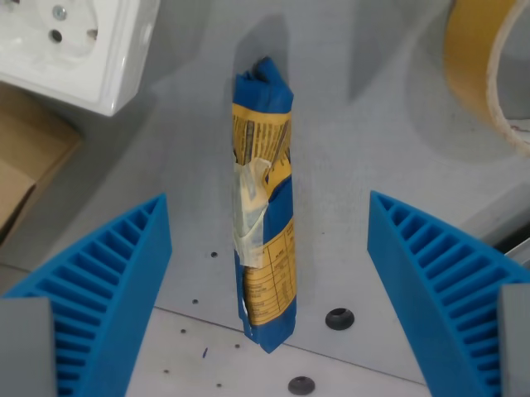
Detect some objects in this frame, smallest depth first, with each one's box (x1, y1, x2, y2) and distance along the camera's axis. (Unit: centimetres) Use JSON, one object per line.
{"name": "yellow tape roll", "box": [444, 0, 530, 156], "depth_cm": 20.3}
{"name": "brown cardboard box", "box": [0, 84, 80, 246], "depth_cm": 21.5}
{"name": "blue wrapped package", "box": [233, 58, 296, 353], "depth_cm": 25.1}
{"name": "black metal object", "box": [325, 308, 354, 331], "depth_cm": 31.0}

